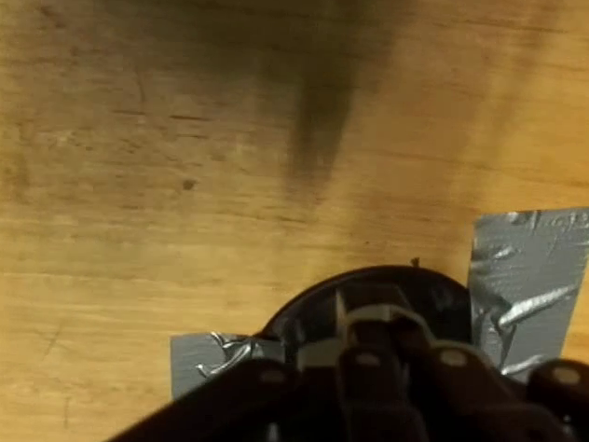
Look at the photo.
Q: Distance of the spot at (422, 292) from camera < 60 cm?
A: yes
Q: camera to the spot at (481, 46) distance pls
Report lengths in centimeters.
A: ~22.5 cm
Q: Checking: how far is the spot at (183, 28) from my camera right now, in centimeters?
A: ~20.5 cm
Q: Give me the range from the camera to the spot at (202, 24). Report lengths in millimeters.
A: ~206 mm
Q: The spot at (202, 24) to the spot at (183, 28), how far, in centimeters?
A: ~0.6 cm
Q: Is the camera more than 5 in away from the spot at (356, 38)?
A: yes
